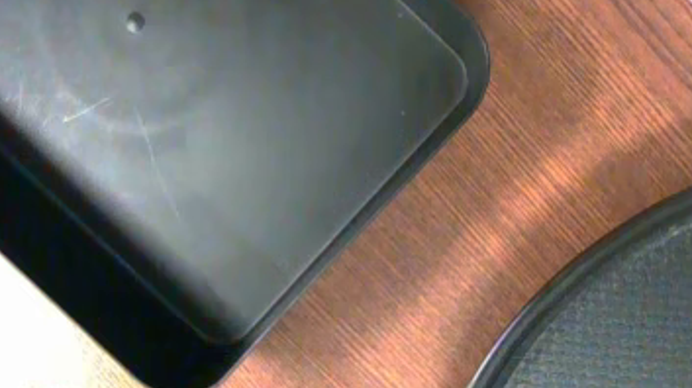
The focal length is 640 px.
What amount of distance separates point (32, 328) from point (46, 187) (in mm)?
67

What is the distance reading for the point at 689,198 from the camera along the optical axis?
0.780ft

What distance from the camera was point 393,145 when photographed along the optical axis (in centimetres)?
27.1

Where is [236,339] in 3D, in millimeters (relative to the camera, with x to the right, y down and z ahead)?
(-47, 65, 293)

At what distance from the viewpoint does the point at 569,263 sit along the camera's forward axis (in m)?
0.255

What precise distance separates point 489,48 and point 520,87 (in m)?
0.021

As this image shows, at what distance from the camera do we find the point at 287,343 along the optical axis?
0.291 meters

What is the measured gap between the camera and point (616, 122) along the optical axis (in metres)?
0.251

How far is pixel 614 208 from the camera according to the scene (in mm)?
252

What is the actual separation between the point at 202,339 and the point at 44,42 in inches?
5.78

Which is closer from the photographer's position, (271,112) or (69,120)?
(271,112)

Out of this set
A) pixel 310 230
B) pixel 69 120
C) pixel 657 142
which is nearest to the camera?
pixel 657 142

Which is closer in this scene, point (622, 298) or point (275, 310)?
point (622, 298)

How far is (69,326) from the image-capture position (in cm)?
31.5

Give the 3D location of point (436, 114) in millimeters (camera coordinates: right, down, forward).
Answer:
(38, -33, 266)

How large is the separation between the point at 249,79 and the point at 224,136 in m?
0.027

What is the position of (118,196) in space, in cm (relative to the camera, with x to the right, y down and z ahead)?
(-9.8, 0.2, 30.2)

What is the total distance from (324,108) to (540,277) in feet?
0.382

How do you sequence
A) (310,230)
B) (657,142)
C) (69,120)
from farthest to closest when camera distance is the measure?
(69,120)
(310,230)
(657,142)

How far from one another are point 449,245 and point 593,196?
0.210ft

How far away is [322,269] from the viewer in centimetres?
27.3

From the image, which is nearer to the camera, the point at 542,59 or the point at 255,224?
the point at 542,59

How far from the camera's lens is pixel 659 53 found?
9.65 inches
